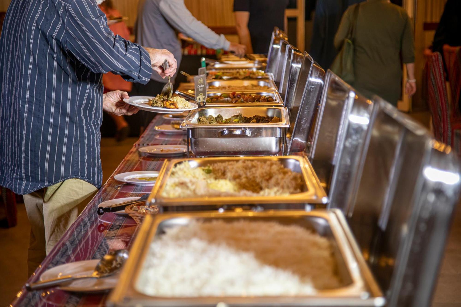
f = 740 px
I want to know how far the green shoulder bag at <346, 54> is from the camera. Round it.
around 409 centimeters
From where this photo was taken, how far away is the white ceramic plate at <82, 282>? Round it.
around 142 centimeters
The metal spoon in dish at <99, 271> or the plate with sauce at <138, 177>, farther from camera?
the plate with sauce
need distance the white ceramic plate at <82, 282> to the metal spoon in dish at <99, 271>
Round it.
around 4 centimeters
